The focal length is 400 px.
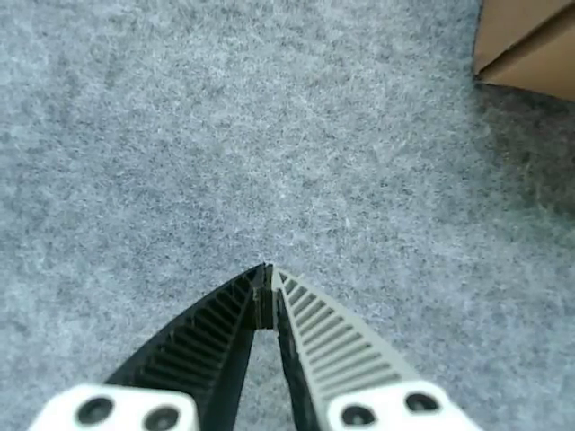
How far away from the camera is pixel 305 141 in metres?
0.13

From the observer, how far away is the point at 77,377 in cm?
13.4

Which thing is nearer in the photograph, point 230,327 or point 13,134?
point 230,327

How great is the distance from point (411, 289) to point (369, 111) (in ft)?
0.20

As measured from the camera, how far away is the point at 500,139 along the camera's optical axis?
0.443 feet

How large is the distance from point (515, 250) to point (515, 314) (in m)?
0.02

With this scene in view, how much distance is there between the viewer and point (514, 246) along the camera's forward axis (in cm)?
13.6

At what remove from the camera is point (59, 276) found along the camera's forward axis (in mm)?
134

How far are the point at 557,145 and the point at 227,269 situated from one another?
4.62 inches

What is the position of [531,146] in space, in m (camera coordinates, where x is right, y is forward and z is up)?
(0.081, 0.135, 0.023)

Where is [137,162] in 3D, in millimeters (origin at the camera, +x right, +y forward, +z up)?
(-50, 134, 18)

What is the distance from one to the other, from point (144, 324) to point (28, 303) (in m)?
0.04

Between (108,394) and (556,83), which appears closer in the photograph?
(108,394)

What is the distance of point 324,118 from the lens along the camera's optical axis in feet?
0.44

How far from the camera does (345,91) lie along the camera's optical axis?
0.13 m

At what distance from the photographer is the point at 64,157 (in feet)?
0.44

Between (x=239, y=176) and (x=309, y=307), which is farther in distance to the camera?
(x=239, y=176)
